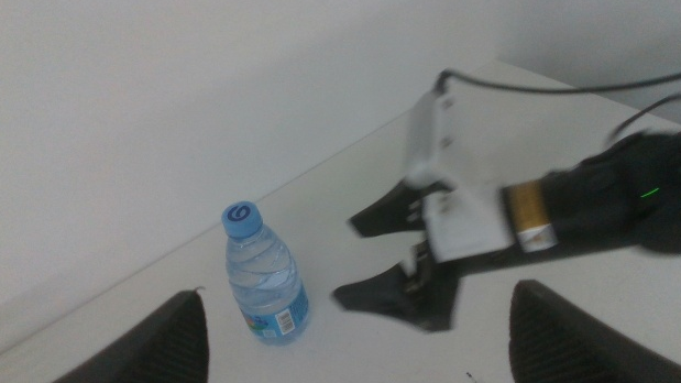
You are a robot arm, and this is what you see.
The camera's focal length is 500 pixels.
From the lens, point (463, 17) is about 733 millimeters away.
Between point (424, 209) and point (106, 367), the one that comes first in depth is point (106, 367).
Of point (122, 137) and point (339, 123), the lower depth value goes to point (122, 137).
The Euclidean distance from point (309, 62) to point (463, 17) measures 269 millimeters.
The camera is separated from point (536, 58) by 902 millimeters.
